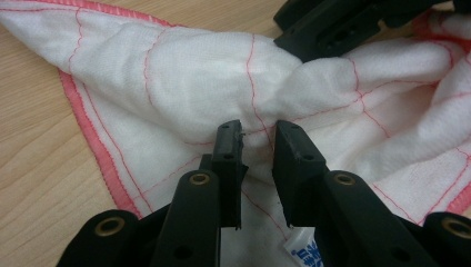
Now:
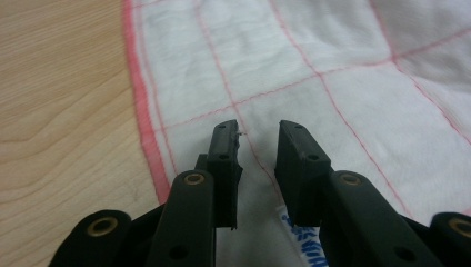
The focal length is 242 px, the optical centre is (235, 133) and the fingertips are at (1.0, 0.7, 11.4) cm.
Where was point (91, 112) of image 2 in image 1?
[59, 144]
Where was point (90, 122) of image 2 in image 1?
[58, 155]
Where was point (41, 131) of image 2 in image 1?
[6, 165]
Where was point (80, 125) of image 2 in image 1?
[47, 157]
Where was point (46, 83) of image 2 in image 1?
[13, 113]
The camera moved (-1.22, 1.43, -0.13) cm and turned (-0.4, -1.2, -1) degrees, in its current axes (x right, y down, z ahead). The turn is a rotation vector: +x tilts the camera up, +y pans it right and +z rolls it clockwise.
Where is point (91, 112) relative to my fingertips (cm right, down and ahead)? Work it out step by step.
In image 1: (59, 144)
Lens distortion: small
With the camera's turn undone = (59, 144) rotated by (0.4, 1.2, 1) degrees = (67, 139)
Parallax in y = 139 - 112 = 27 px
Pixels from centre = 139 - 133 = 6 px
Depth = (focal length * move down - pixels from centre * move ahead) / parallax = (242 * 1.43 - 6 * (-0.13)) / 27 = (346.06 - (-0.78)) / 27 = 346.84 / 27 = 12.8 cm
Right of the camera = (x - centre x) * depth / focal length = (91 - 235) * 12.8 / 242 = -7.6 cm
Down from the camera = (y - centre y) * depth / focal length = (112 - 133) * 12.8 / 242 = -1.1 cm
From the fingertips = (right, down, depth) - fingertips = (-7.6, -1.1, 12.8) - (1.0, 0.7, 11.4) = (-8.6, -1.8, 1.4) cm
Would closing now pinch that exact spot? no
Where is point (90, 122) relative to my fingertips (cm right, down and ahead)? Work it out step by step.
In image 1: (58, 155)
Lens distortion: small
With the camera's turn undone = (58, 155) rotated by (0.4, 1.2, 1) degrees = (65, 150)
Parallax in y = 150 - 122 = 28 px
Pixels from centre = 150 - 133 = 17 px
Depth = (focal length * move down - pixels from centre * move ahead) / parallax = (242 * 1.43 - 17 * (-0.13)) / 28 = (346.06 - (-2.21)) / 28 = 348.27 / 28 = 12.4 cm
Right of the camera = (x - centre x) * depth / focal length = (90 - 235) * 12.4 / 242 = -7.4 cm
Down from the camera = (y - centre y) * depth / focal length = (122 - 133) * 12.4 / 242 = -0.6 cm
From the fingertips = (right, down, depth) - fingertips = (-7.4, -0.6, 12.4) - (1.0, 0.7, 11.4) = (-8.4, -1.3, 1.0) cm
Would closing now pinch that exact spot? no
